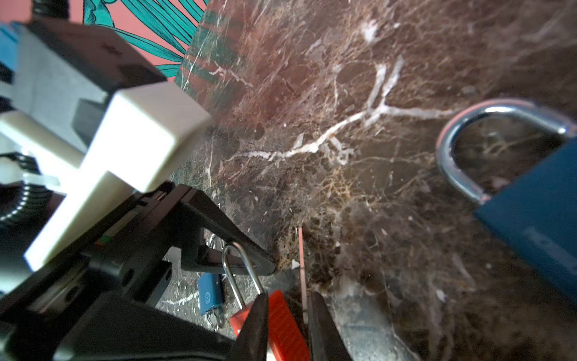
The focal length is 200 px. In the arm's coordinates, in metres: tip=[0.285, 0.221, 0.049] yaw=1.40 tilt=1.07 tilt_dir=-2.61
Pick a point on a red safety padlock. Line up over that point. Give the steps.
Red safety padlock: pixel (287, 344)
Where the gripper would land: (331, 291)
Gap right in the image ≈ -0.019 m
Gap up in the image ≈ -0.026 m
Image right, in the arm's axes = (cos(yaw), sin(yaw)) = (cos(1.40), sin(1.40)) = (0.170, 0.985)
Image up, in the arm's axes = (-sin(yaw), cos(yaw)) = (-0.985, 0.170)
Move = gap right × image right + gap up × image up = -0.019 × (0.170, 0.985) + (-0.026) × (-0.985, 0.170) = (0.022, -0.023) m
Goal = tip + move = (0.285, 0.221) + (0.022, -0.023) = (0.307, 0.198) m
Distance to move = √(0.022² + (-0.023)²) = 0.032 m
Lined up before the move (within 0.02 m)? 0.032 ≥ 0.02, so no
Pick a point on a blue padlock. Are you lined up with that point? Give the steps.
Blue padlock: pixel (209, 281)
Where the gripper would land: (331, 291)
Gap right in the image ≈ -0.147 m
Gap up in the image ≈ -0.009 m, ignoring height (the point only appears above the landing spot because of the viewpoint)
Image right, in the arm's axes = (cos(yaw), sin(yaw)) = (cos(1.40), sin(1.40)) = (0.170, 0.985)
Image up, in the arm's axes = (-sin(yaw), cos(yaw)) = (-0.985, 0.170)
Move = gap right × image right + gap up × image up = -0.147 × (0.170, 0.985) + (-0.009) × (-0.985, 0.170) = (-0.016, -0.146) m
Goal = tip + move = (0.285, 0.221) + (-0.016, -0.146) = (0.269, 0.075) m
Distance to move = √((-0.016)² + (-0.146)²) = 0.147 m
Lined up (within 0.02 m)? 0.147 ≥ 0.02, so no
